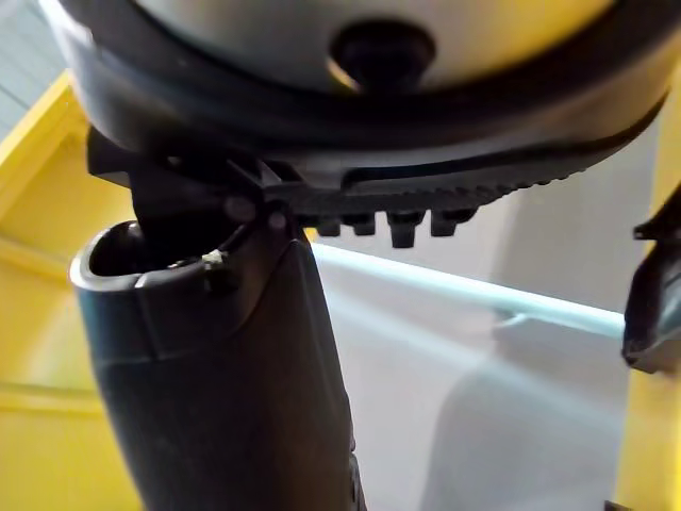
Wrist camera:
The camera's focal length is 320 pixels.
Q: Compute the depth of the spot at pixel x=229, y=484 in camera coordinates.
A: 6.6 cm.
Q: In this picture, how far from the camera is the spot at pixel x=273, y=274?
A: 6.9 cm.
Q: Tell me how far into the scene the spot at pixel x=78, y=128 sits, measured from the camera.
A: 21.9 cm.
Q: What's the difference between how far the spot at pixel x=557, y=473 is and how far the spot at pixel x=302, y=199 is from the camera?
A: 13.0 cm.
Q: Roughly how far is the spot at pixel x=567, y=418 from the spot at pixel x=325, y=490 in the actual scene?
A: 20.0 cm.
